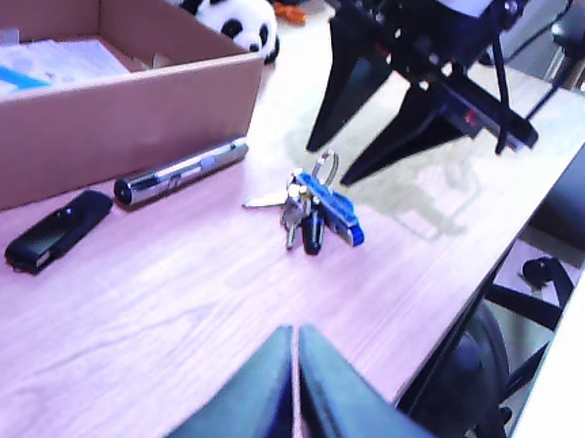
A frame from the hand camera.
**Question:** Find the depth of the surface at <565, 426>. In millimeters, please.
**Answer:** 301

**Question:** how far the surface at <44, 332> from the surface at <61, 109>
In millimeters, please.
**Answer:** 118

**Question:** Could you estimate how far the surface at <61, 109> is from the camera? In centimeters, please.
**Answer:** 31.8

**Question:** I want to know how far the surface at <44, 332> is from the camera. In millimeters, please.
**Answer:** 271

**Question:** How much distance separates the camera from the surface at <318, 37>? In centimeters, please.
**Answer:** 69.2

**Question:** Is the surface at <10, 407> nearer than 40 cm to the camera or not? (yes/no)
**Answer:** Yes

